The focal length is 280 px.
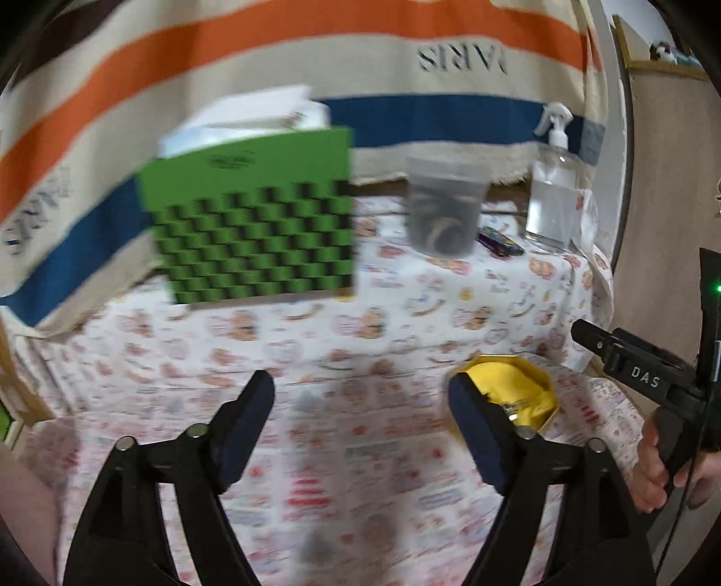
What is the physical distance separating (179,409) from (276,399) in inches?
5.11

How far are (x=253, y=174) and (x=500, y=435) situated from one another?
204mm

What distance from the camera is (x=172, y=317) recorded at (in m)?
0.244

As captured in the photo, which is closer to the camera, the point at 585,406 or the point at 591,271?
the point at 585,406

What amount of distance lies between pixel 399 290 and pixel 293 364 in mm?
140

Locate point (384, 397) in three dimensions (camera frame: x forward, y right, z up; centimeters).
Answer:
(29.7, 2.9, -10.9)

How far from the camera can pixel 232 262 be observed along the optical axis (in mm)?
207

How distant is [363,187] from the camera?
0.332 metres

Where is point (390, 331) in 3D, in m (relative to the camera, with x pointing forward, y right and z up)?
(0.293, 0.034, -0.033)

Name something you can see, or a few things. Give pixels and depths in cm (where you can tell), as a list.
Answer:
- green checkered box [257, 226]: 19.5 cm
- clear spray bottle [552, 189]
- patterned cloth [361, 473]: 21.9 cm

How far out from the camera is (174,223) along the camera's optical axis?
0.179 metres

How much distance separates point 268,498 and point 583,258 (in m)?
0.477

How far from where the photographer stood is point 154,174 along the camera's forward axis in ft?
0.503

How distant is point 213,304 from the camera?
245 mm

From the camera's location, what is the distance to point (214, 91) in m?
0.205

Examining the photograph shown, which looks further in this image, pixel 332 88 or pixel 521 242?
pixel 521 242

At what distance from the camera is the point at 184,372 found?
0.915ft

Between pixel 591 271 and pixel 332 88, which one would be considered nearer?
pixel 332 88
